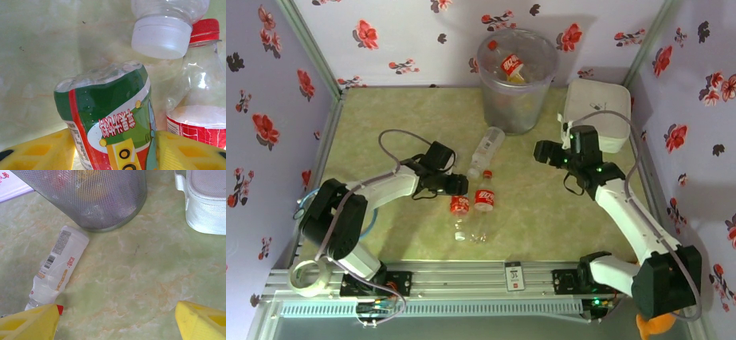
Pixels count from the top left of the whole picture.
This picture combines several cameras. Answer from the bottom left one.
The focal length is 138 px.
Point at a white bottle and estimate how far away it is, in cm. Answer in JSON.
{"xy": [58, 267], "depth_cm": 28.0}
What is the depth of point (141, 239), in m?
0.300
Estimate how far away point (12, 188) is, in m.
0.540
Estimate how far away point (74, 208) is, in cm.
25.5
